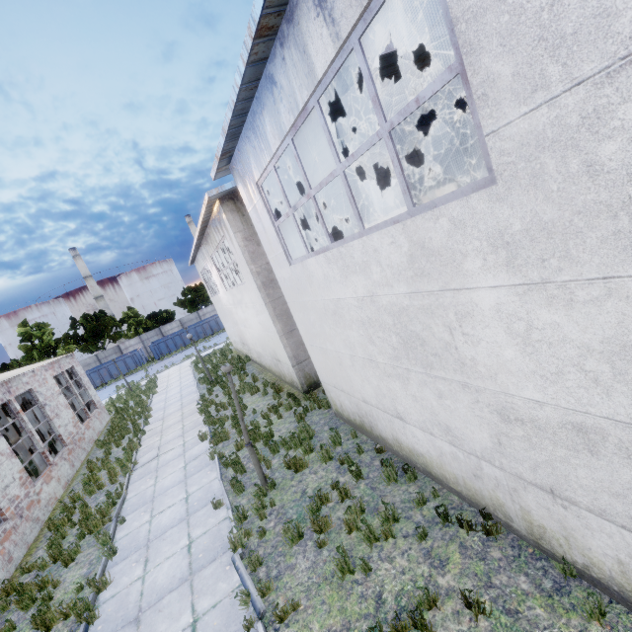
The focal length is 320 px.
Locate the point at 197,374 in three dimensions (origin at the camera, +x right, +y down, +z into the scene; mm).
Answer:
(-8793, 4378, 23547)

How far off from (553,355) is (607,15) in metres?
2.51

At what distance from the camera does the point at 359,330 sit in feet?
20.3

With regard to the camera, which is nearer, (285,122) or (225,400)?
(285,122)

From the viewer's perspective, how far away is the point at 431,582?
4.57 meters

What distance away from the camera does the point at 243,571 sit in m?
5.80

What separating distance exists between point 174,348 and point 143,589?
38.3m

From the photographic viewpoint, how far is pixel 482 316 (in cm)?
354

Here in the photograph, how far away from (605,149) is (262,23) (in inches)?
169

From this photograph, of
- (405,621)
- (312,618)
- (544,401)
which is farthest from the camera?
(312,618)

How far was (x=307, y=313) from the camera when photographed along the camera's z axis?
325 inches

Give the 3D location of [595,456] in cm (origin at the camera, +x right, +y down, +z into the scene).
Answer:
(274, 138, 310)

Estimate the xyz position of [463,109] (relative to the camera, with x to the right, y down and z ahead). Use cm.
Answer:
(554, -776, 1185)

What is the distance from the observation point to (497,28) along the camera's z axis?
232 cm

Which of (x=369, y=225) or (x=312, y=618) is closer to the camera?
(x=312, y=618)

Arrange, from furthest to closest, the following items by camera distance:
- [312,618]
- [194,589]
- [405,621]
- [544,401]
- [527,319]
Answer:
1. [194,589]
2. [312,618]
3. [405,621]
4. [544,401]
5. [527,319]

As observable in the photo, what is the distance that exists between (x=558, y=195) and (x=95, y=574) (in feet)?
33.8

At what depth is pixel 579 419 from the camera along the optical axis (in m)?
3.08

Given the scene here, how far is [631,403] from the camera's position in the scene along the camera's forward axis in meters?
2.62

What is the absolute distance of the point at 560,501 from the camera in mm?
3715

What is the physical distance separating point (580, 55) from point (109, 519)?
1316 cm

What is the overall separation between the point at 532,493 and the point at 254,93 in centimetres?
756

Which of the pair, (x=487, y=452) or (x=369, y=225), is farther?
(x=369, y=225)
